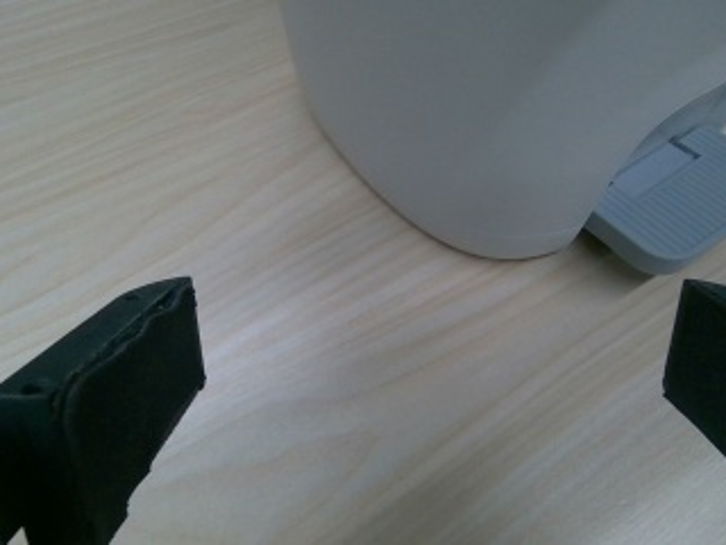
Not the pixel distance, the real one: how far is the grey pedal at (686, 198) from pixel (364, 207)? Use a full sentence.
The distance separating the grey pedal at (686, 198) and pixel (364, 207) is roughly 4.9 inches.
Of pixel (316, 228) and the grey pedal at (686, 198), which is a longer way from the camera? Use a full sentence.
Between pixel (316, 228) and the grey pedal at (686, 198), the one lying at greater depth is pixel (316, 228).
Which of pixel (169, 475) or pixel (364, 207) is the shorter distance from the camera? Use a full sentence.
Comparing how far pixel (169, 475) and pixel (364, 207) are from the camera, the nearer is pixel (169, 475).
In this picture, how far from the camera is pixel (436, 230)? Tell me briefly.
The distance from the camera to pixel (436, 230) is 7.7 inches.
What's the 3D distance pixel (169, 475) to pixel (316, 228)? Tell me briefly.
Between pixel (169, 475) and pixel (316, 228), the distance is 4.2 inches.
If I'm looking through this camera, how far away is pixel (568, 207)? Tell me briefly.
Pixel (568, 207) has a depth from the camera of 6.6 inches.
